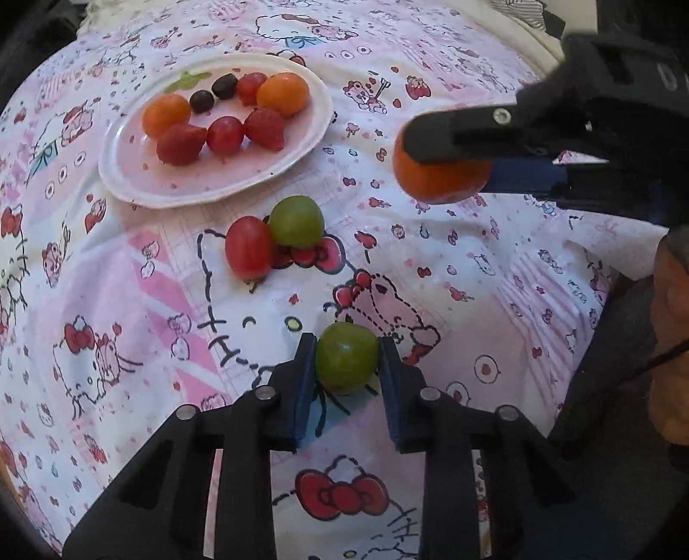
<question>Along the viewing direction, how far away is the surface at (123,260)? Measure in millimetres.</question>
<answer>About 126 millimetres</answer>
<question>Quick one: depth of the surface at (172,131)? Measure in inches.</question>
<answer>About 5.4 inches</answer>
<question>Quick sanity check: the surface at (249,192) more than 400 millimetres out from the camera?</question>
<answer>No</answer>
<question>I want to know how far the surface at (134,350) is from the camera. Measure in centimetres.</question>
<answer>About 11.0 centimetres</answer>
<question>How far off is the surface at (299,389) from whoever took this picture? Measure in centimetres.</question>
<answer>About 8.1 centimetres</answer>
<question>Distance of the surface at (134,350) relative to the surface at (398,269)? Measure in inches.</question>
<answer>About 6.6 inches</answer>
